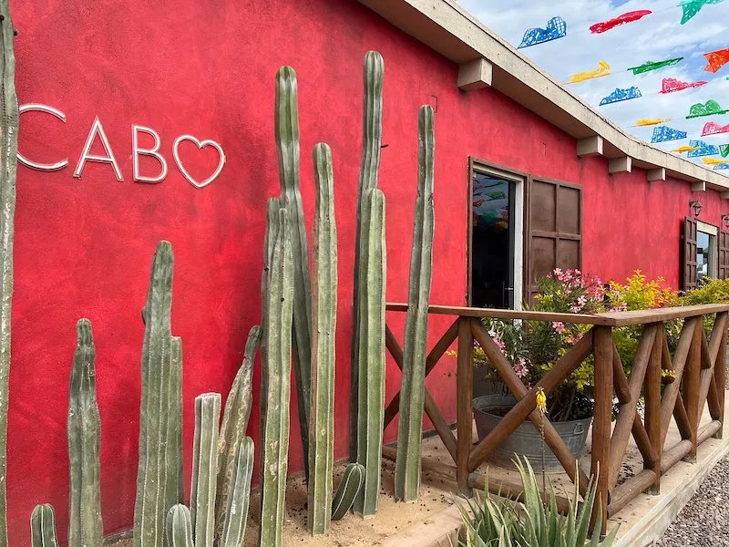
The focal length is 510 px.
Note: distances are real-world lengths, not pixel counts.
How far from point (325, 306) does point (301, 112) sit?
1.40 m

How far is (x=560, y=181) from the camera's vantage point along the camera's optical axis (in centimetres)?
549

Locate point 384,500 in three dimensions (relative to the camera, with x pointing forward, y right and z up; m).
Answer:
(2.64, 0.10, -1.18)

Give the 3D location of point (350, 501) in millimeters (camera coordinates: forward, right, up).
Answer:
(2398, -66, -1071)

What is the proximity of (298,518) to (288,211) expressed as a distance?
147cm

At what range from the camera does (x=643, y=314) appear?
2.61 metres

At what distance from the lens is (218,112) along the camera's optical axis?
265 cm

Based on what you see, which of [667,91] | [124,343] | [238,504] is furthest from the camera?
[667,91]

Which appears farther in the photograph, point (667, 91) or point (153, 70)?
point (667, 91)

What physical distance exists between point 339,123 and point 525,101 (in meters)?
2.44

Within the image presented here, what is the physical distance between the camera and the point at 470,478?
278 cm

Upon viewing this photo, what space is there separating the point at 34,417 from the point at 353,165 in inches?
88.5

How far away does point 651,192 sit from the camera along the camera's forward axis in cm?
773

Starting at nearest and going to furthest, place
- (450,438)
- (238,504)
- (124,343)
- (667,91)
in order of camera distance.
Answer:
1. (238,504)
2. (124,343)
3. (450,438)
4. (667,91)

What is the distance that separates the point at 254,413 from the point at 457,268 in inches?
85.6

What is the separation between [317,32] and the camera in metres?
3.14

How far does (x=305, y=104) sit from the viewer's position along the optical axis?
3098mm

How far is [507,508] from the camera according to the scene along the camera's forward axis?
2098 mm

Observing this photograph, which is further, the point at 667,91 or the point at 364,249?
the point at 667,91

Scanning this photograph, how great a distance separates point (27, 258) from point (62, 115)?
604 millimetres

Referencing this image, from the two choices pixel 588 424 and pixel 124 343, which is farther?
pixel 588 424

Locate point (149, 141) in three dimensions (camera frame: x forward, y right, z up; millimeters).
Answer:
(2379, -999, 613)

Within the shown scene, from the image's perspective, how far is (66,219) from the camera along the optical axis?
212 centimetres
